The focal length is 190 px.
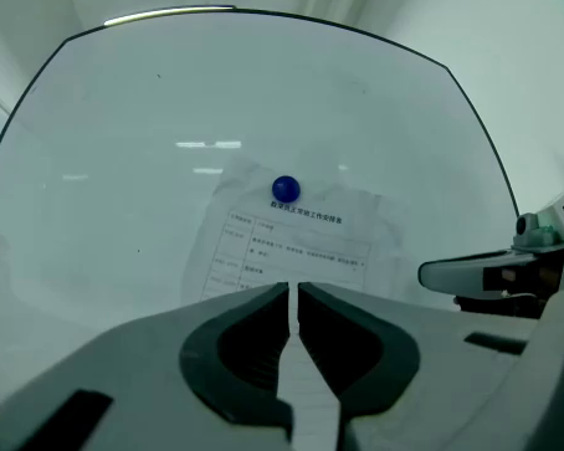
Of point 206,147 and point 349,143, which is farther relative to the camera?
point 349,143

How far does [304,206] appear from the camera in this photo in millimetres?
197

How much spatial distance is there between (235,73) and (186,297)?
29.5cm

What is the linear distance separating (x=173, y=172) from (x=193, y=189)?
3.3 cm

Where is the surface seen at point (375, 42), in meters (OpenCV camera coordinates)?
(0.237, -0.454, 0.303)

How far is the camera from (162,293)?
0.528ft

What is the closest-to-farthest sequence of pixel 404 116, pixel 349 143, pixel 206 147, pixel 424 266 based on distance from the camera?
pixel 424 266
pixel 206 147
pixel 349 143
pixel 404 116

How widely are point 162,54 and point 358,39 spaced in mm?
434

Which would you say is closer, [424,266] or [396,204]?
[424,266]

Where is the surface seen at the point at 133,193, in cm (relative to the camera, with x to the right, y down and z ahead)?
(-16.1, -2.9, 17.3)

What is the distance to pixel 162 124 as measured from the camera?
19.0 cm

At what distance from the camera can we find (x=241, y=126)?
0.205m

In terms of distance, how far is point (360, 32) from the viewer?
30.3 centimetres

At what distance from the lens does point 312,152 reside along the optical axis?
212 mm

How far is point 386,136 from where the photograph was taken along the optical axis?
0.776 ft

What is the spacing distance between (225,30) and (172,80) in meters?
0.173

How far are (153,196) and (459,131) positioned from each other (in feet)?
1.851

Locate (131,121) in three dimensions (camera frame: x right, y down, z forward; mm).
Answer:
(-202, -127, 185)

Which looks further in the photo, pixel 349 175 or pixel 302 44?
pixel 302 44

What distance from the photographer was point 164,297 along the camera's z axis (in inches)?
6.32

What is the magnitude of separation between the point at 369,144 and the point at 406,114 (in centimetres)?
13.3

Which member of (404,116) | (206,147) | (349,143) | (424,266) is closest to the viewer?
(424,266)

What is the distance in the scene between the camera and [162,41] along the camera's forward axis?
0.703ft
